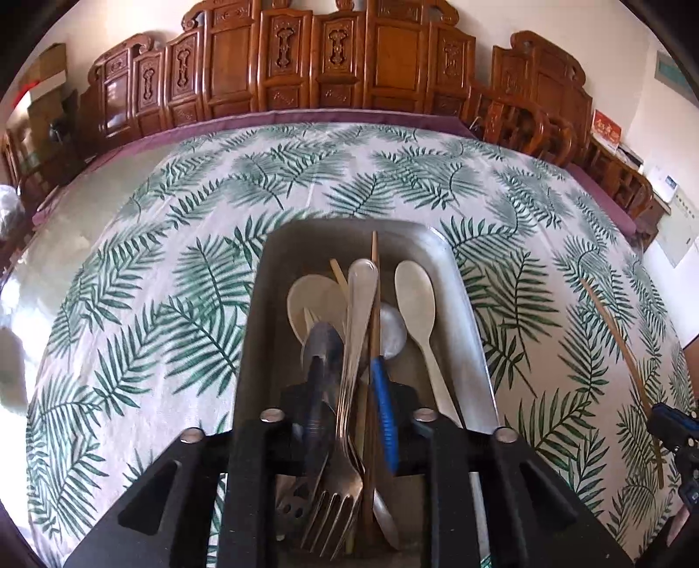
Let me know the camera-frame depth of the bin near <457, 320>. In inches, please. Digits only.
6.0
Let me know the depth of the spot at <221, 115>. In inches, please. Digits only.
35.0
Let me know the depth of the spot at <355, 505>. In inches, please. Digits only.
4.4
